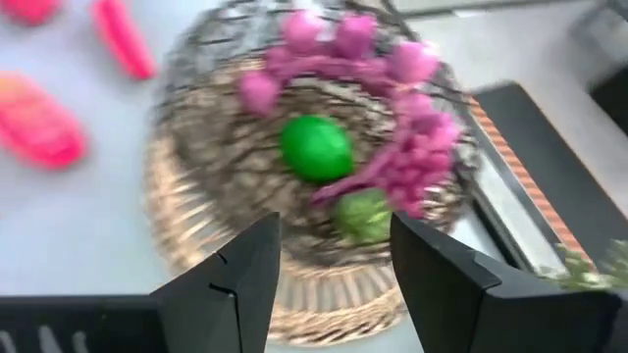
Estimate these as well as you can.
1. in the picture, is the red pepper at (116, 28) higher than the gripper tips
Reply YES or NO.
YES
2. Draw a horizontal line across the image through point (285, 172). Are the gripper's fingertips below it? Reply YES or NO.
YES
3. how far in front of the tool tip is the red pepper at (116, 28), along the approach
31.6 cm
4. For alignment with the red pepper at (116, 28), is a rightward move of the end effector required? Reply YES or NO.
NO
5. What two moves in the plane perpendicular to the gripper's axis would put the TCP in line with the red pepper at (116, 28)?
24.3 cm left, 8.5 cm up
